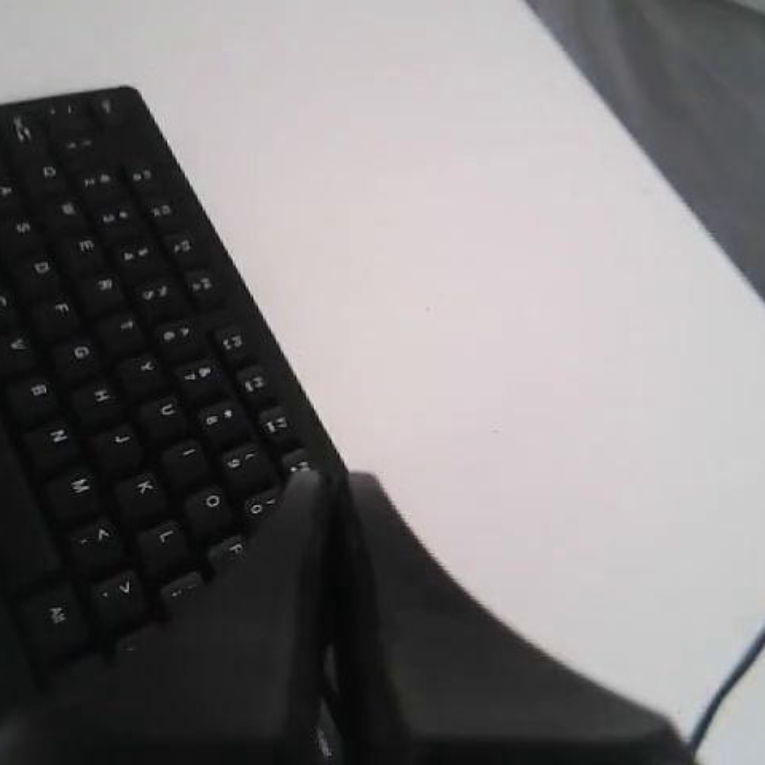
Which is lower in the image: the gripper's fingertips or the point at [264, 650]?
the point at [264, 650]
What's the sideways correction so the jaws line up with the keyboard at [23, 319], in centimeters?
left 11.0cm
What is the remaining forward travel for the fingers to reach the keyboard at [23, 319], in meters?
approximately 0.176m
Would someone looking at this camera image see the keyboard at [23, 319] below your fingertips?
no
